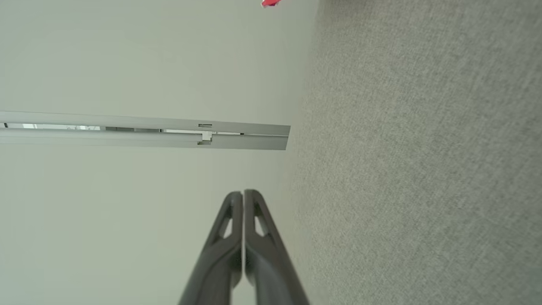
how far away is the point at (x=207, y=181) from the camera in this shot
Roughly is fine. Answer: ~847 millimeters
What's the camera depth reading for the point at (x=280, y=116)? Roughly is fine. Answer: ~797 millimeters
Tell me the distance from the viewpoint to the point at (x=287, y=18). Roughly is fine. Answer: ~688 millimeters
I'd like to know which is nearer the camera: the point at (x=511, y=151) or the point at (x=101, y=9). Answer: The point at (x=511, y=151)
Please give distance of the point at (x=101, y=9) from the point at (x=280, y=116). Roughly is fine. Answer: ~479 millimeters
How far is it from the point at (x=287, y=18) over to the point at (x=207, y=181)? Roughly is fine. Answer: ~468 millimeters
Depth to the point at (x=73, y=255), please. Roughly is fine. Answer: ~874 millimeters
